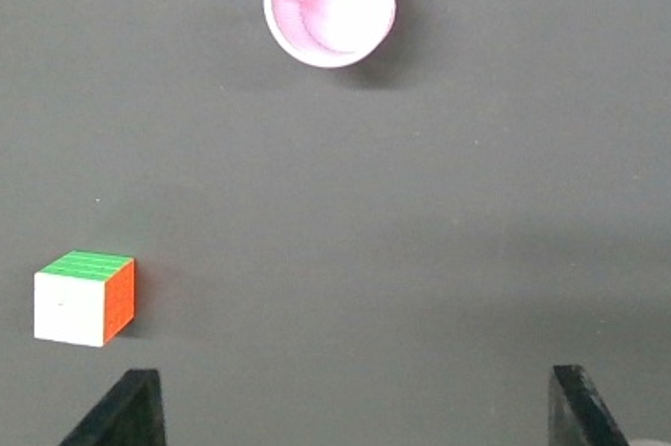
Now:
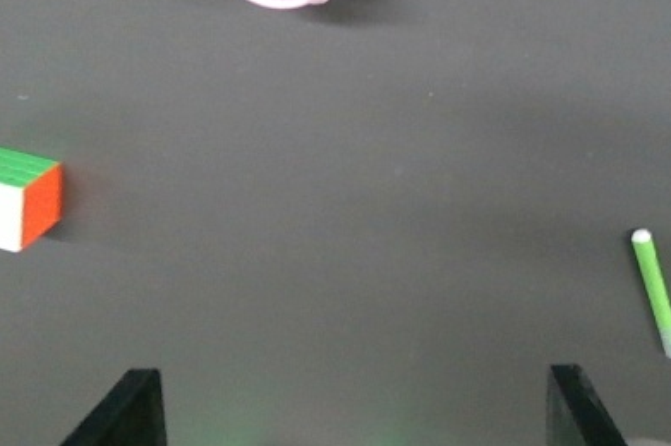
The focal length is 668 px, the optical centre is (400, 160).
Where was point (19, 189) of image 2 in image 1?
[101, 283]
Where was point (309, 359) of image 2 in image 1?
[391, 429]
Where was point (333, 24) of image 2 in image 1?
[379, 90]
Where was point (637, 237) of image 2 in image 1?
out of view
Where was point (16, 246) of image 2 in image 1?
[99, 341]
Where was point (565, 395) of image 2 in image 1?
on the gripper
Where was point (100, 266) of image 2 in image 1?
[177, 358]
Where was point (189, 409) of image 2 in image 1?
out of view
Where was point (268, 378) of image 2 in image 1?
out of view
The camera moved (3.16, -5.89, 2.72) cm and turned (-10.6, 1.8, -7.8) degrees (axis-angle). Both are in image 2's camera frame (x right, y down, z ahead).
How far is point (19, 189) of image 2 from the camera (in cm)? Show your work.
In image 1: (101, 283)
Lens distortion: small
Corrected for the turn = (101, 283) rotated by (10.6, -1.8, 7.8) degrees = (73, 116)
Disparity in y = 116 - 189 = -73 px
Pixels from centre = 116 - 160 = -44 px
Depth = (focal length * move down - pixels from centre * move ahead) / disparity = (668 * (-5.89) - (-44) * 2.72) / (-73) = (-3934.52 - (-119.68)) / (-73) = -3814.84 / (-73) = 52.3 cm
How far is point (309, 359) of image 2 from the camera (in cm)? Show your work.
In image 1: (391, 429)
Lens distortion: small
Corrected for the turn = (391, 429) rotated by (10.6, -1.8, 7.8) degrees = (345, 290)
Disparity in y = 290 - 359 = -69 px
Pixels from centre = 290 - 160 = 130 px
Depth = (focal length * move down - pixels from centre * move ahead) / disparity = (668 * (-5.89) - 130 * 2.72) / (-69) = (-3934.52 - 353.6) / (-69) = -4288.12 / (-69) = 62.1 cm
